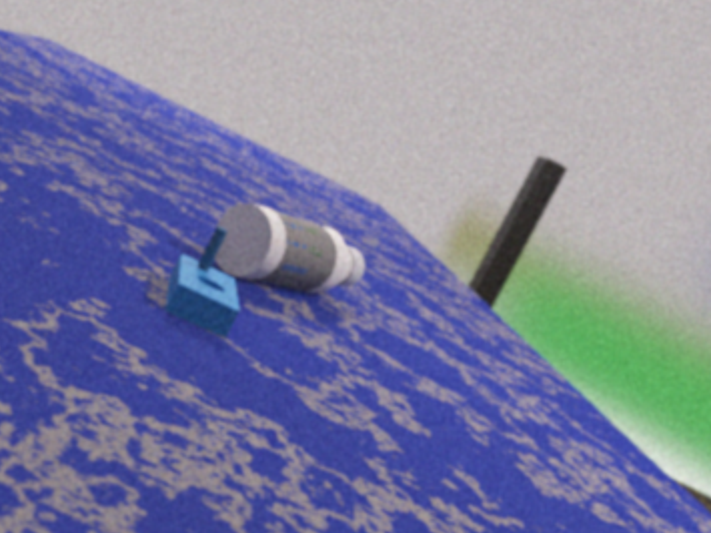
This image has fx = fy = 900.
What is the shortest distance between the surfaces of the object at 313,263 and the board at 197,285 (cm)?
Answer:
6.8
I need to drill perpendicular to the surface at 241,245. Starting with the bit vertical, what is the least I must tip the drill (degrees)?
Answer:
90
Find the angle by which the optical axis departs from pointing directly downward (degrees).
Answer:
83
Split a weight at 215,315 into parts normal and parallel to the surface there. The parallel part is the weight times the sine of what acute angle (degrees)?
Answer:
89
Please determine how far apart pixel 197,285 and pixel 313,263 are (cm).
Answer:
17.2
